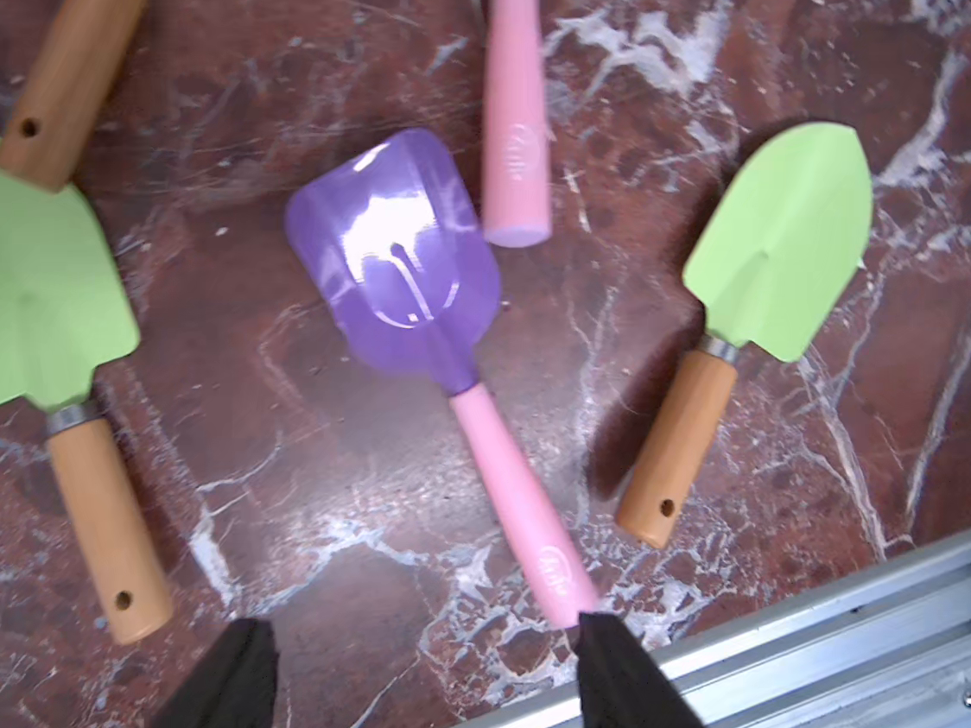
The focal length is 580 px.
**To bring the purple shovel @ (383,224) to the pointed green shovel @ (781,246), should the robot move it toward the left or the right side of the image?**
right

**Will the fingertips stop short of the pointed green shovel @ (781,246) if the gripper is pushed forward 4 in?**
yes

**Quick check: if the gripper pushes 8 in straight ahead, do the fingertips stop short of the purple shovel @ (383,224)?**
no

**Considering only down and up in the image, which one brings the gripper closer to the purple shovel @ (383,224)?**
up

